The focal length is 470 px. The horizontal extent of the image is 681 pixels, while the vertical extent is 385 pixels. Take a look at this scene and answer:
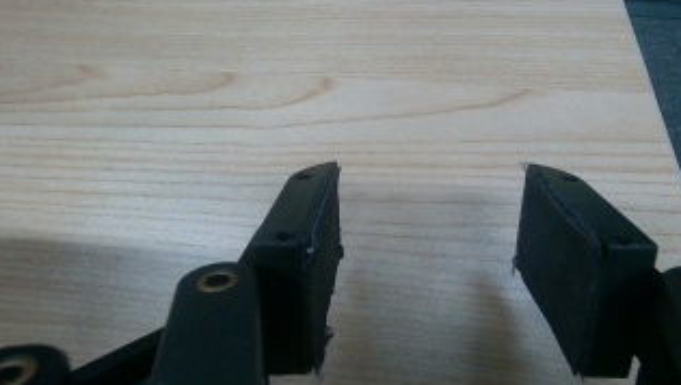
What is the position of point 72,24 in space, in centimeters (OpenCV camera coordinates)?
(-9.9, -6.3, 18.3)

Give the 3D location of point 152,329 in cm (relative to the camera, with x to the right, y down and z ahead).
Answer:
(-4.5, 3.3, 11.9)

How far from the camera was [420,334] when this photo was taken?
11.3cm

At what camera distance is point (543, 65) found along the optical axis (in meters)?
0.156

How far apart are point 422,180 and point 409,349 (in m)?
0.048

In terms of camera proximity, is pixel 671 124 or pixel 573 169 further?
pixel 671 124

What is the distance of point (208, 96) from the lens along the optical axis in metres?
0.159

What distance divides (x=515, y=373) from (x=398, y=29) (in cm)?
12.2

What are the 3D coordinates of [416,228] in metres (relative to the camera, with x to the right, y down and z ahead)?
(0.021, 0.010, 0.128)

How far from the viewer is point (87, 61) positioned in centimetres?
17.2

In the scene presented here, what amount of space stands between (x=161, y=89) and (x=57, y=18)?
0.061 metres

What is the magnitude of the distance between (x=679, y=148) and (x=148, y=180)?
1016mm

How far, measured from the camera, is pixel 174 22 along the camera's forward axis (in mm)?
180

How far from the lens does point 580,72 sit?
0.503 feet

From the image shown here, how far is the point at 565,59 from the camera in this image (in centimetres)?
15.7

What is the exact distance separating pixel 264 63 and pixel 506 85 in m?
0.083

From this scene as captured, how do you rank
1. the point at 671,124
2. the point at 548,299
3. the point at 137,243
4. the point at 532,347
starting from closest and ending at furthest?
1. the point at 548,299
2. the point at 532,347
3. the point at 137,243
4. the point at 671,124

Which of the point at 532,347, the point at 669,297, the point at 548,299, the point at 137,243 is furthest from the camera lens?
the point at 137,243

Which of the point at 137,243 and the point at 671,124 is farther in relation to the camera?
the point at 671,124

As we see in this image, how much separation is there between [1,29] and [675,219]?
0.237m

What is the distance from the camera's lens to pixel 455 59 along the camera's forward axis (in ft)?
0.525

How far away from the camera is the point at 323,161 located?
0.142m
